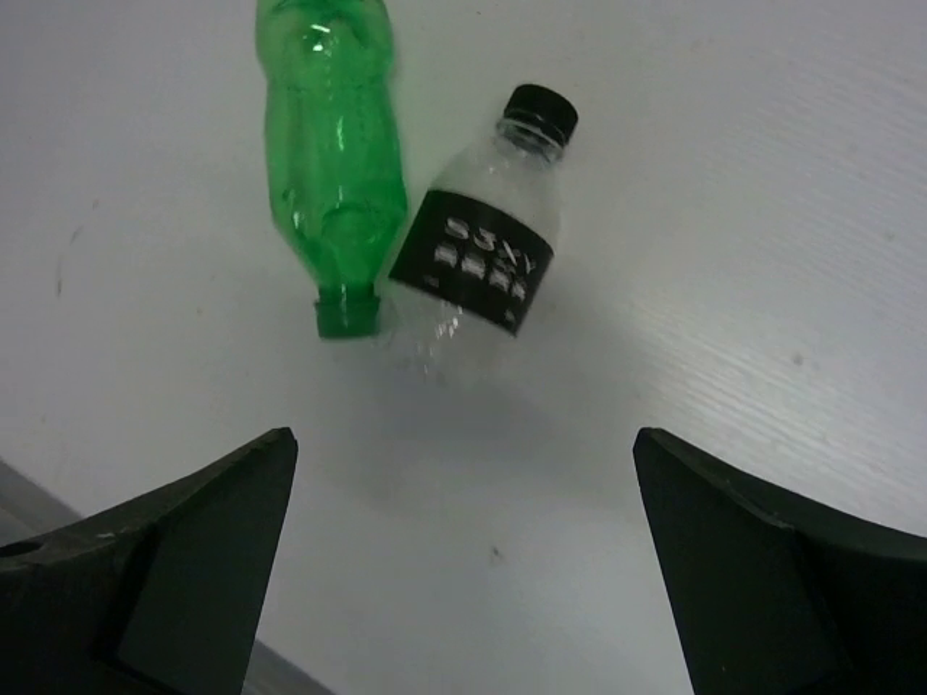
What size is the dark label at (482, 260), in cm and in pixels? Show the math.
Physical span ~ 5.7 cm
Edge pixels: (412, 228), (538, 287)
Apparent span = sqrt((538 - 412)**2 + (287 - 228)**2) = 139 px
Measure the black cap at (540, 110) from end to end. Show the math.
Physical span ~ 3.0 cm
Edge pixels: (511, 95), (574, 127)
Apparent span = sqrt((574 - 511)**2 + (127 - 95)**2) = 71 px
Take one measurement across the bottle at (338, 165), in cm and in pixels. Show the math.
Physical span ~ 5.9 cm
Edge pixels: (268, 172), (400, 160)
Apparent span = sqrt((400 - 268)**2 + (172 - 160)**2) = 133 px
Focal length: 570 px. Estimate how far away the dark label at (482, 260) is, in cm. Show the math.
Distance = focal length * physical span / apparent span = 570 * 5.7 / 139 = 23.4 cm
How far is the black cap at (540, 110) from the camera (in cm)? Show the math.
Distance = focal length * physical span / apparent span = 570 * 3.0 / 71 = 24.1 cm
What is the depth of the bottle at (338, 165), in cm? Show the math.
Distance = focal length * physical span / apparent span = 570 * 5.9 / 133 = 25.3 cm
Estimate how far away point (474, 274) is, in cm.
22.0
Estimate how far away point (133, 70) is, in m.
0.319
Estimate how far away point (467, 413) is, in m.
0.283
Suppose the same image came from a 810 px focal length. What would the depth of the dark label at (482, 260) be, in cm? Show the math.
Distance = focal length * physical span / apparent span = 810 * 5.7 / 139 = 33.2 cm
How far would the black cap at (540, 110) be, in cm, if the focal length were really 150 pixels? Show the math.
Distance = focal length * physical span / apparent span = 150 * 3.0 / 71 = 6.3 cm
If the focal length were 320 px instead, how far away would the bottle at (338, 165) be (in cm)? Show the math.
Distance = focal length * physical span / apparent span = 320 * 5.9 / 133 = 14.2 cm
